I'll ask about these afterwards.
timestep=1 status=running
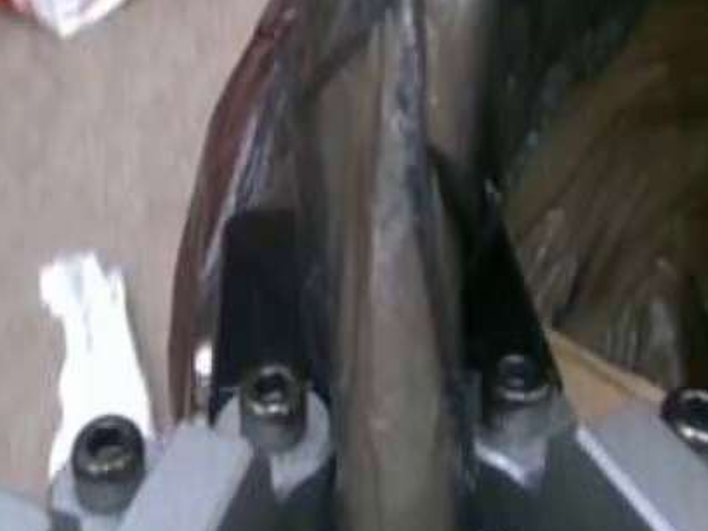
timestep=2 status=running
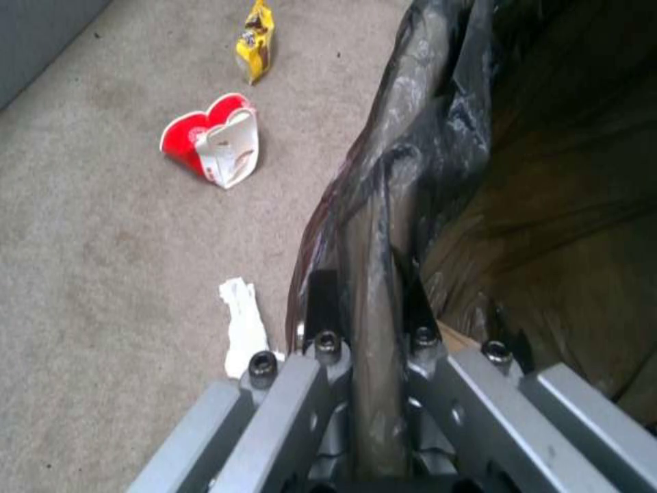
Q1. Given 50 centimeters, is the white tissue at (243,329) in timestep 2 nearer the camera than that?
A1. Yep

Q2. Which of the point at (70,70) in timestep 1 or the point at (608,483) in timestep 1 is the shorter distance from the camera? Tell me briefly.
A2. Pretty sure it's the point at (608,483) in timestep 1.

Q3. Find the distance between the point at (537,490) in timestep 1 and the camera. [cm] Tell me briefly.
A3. I'd say 10.1 centimeters.

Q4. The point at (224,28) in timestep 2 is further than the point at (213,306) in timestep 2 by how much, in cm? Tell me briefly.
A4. About 28.5 centimeters further away.

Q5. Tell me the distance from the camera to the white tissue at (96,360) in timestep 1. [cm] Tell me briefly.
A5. It's roughly 40.7 centimeters from the lens.

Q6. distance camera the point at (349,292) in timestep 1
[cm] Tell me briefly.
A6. The point at (349,292) in timestep 1 sits about 10.6 centimeters away.

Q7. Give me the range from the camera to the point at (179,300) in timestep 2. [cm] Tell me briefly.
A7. Estimated at 39.9 centimeters.

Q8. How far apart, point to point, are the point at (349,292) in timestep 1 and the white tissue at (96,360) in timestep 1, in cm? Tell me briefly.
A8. Estimated: 32.8 centimeters.

